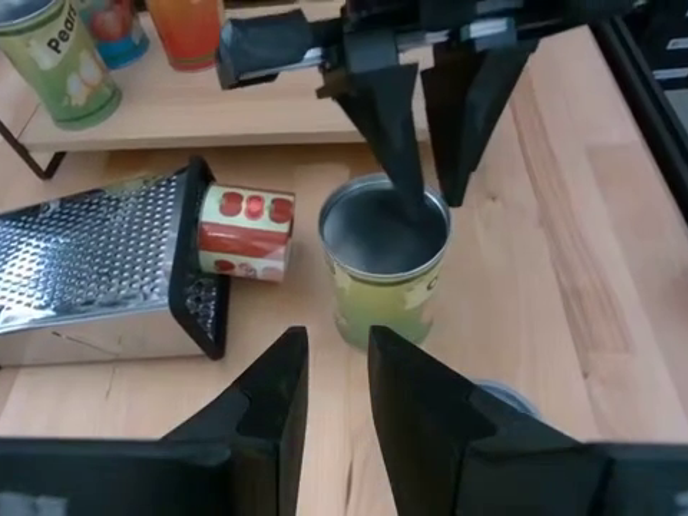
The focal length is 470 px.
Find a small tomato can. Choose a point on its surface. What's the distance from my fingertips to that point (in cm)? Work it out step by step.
Where the fingertips would meet: pixel (335, 343), depth ≈ 11.0 cm
Small tomato can: pixel (245, 228), depth ≈ 29.6 cm
Ahead = object depth - fingertip depth = 29.6 - 11.0 = 18.6 cm
Right of the fingertips ≈ -4.0 cm
Down from the fingertips ≈ -4.1 cm
Total distance = sqrt(ahead^2 + right^2 + down^2) = sqrt(18.6^2 + (-4.0)^2 + (-4.1)^2) = 19.5 cm
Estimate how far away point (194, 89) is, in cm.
42.1
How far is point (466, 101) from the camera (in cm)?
21.1
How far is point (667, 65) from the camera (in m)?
0.612
